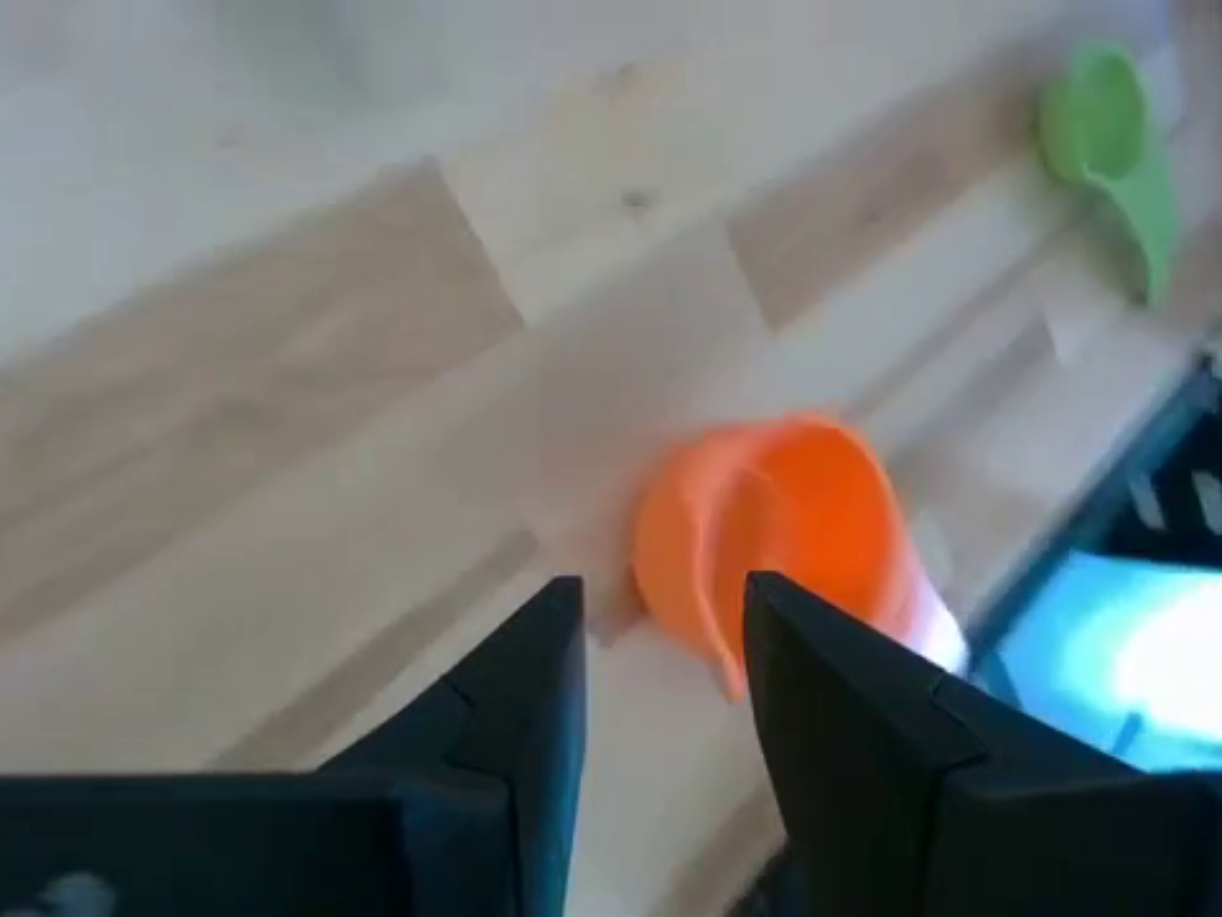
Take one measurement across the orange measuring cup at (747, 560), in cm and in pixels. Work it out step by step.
True size ≈ 8.6 cm
Edge pixels: (645, 603), (897, 499)
Size in pixels = sqrt((897 - 645)^2 + (603 - 499)^2) = 273 px
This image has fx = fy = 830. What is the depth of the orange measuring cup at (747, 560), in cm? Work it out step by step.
Distance = focal length * true size / size in pixels = 830 * 8.6 / 273 = 26.1 cm
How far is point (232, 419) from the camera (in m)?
0.203
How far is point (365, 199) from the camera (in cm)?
21.8
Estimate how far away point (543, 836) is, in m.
0.071
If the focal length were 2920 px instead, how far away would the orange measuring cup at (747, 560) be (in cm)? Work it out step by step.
Distance = focal length * true size / size in pixels = 2920 * 8.6 / 273 = 92.0 cm
